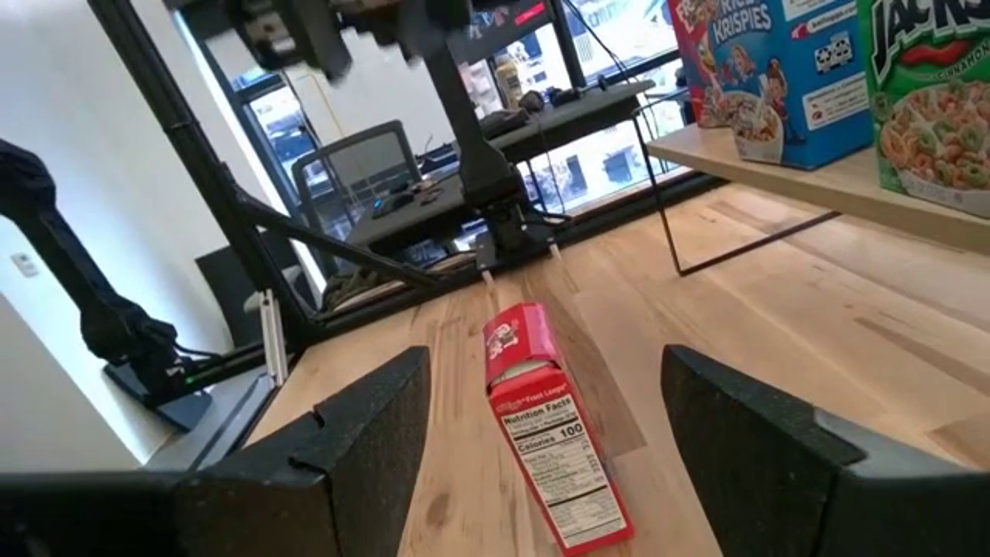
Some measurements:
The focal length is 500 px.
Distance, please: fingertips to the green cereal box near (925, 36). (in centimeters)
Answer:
17.1 centimetres
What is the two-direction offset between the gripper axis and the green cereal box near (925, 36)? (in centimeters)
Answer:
12.8 centimetres to the right, 7.3 centimetres up
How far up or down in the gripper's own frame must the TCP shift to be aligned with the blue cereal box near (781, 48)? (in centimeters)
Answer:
7.6 centimetres up
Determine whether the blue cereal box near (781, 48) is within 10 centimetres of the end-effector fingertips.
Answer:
no
